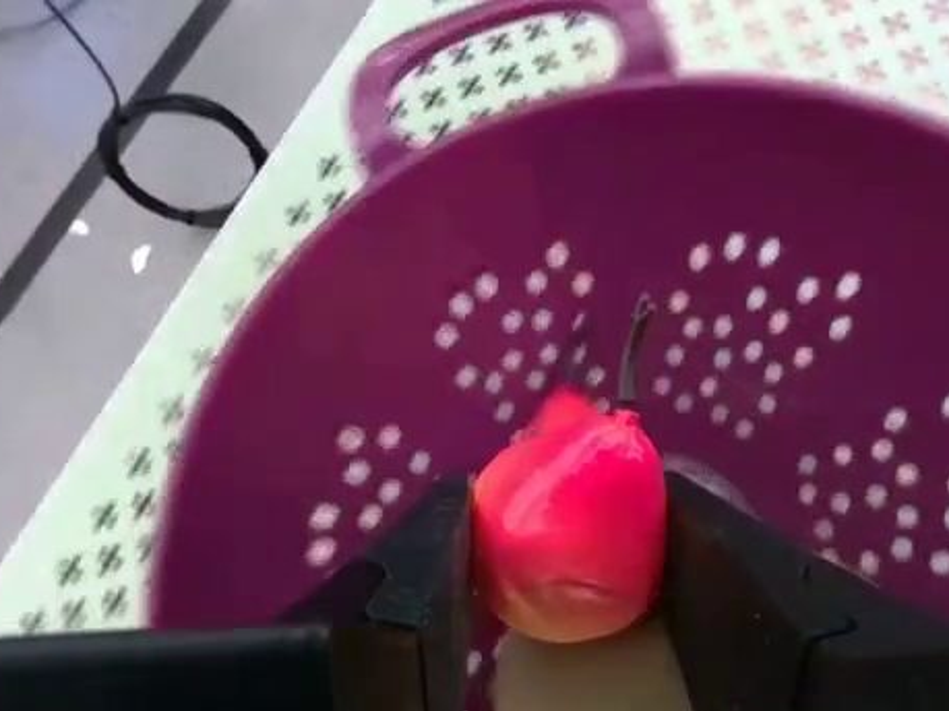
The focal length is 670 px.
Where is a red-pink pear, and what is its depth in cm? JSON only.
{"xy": [569, 515], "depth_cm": 8.7}
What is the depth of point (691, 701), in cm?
8.8
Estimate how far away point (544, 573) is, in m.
0.088
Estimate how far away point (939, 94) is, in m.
0.158
